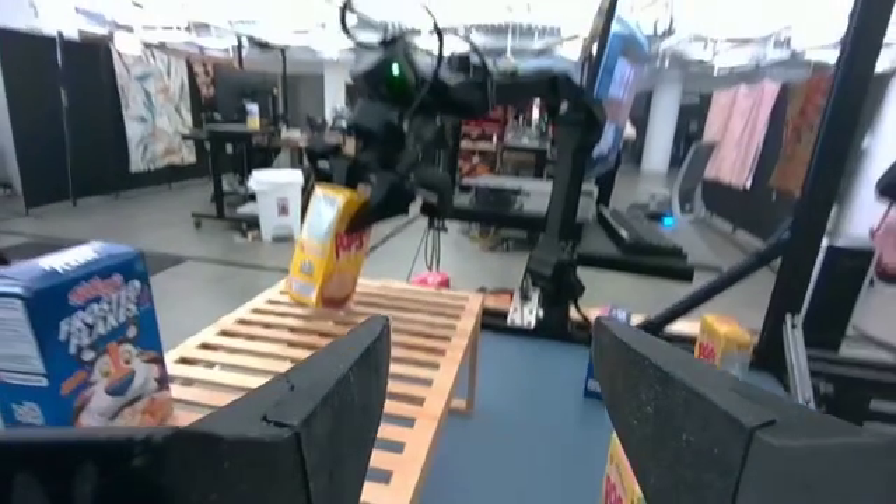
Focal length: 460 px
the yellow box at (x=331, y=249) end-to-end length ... 0.129 m
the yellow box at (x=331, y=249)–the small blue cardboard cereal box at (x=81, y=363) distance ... 0.236 m
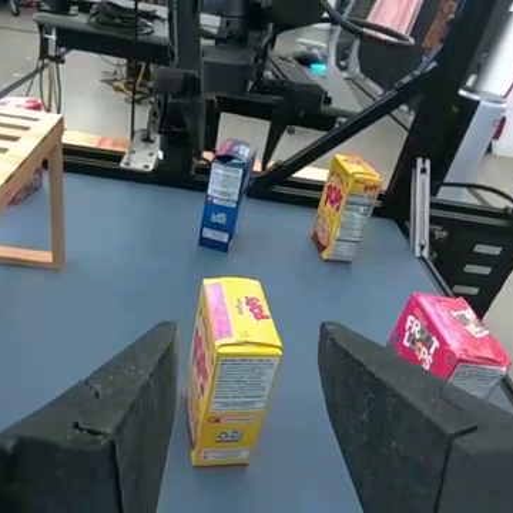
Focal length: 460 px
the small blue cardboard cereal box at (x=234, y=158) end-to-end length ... 0.137 m
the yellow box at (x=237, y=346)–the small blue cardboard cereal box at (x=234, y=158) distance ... 0.306 m
